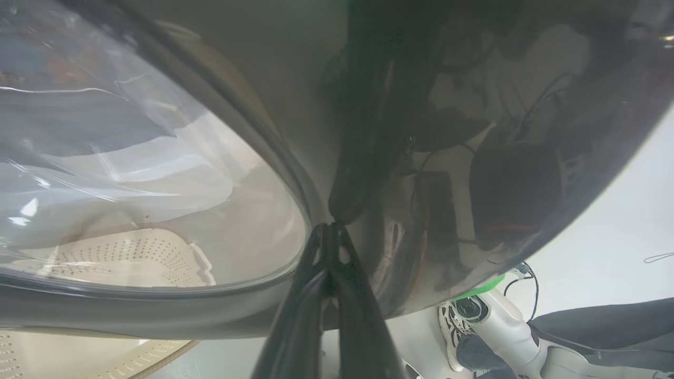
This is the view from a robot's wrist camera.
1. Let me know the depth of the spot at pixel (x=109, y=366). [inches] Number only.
15.7
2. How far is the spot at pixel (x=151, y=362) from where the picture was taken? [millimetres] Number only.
392
